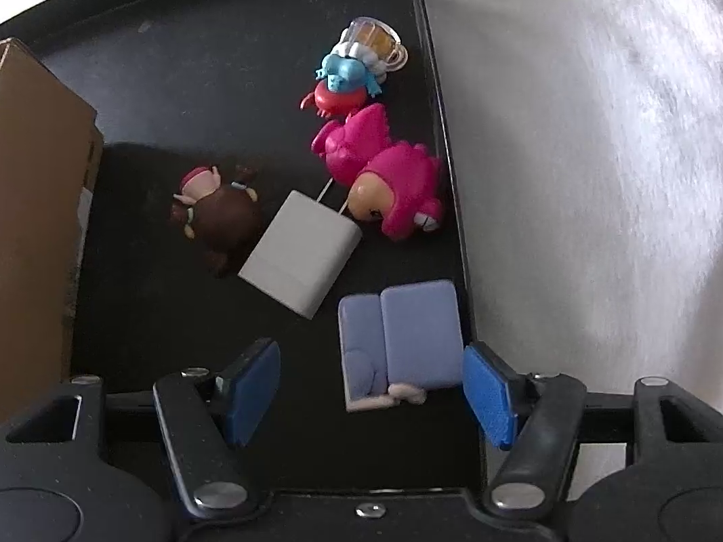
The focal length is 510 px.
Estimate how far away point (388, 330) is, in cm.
18.0
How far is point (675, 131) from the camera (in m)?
0.213
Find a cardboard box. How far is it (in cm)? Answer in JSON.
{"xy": [4, 215], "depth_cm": 18.8}
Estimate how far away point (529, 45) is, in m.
0.255
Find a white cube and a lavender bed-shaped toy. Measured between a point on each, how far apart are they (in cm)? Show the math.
White cube: at (299, 252), depth: about 21.9 cm
Lavender bed-shaped toy: at (400, 337), depth: about 17.8 cm
Difference in the image plane: about 5.0 cm
Depth difference = 21.9 - 17.8 = 4.1 cm
Distance = sqrt(difference in the image plane^2 + depth difference^2) = sqrt(5.0^2 + 4.1^2) = 6.5 cm
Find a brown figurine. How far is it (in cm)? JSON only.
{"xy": [215, 215], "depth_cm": 22.3}
